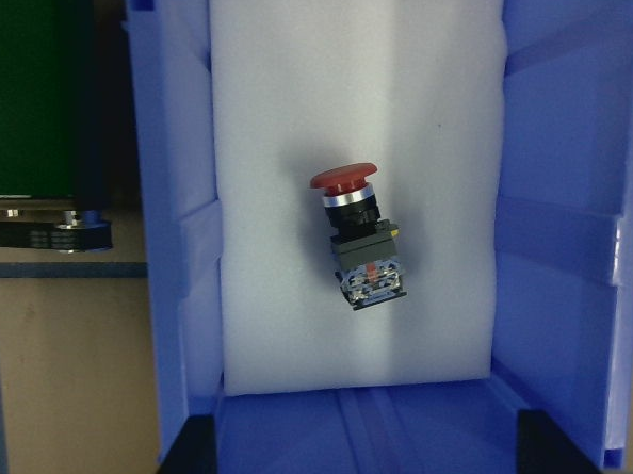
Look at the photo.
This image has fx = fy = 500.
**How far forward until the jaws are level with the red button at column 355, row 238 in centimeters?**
approximately 12.3 cm

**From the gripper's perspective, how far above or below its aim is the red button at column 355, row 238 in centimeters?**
4.8 cm up

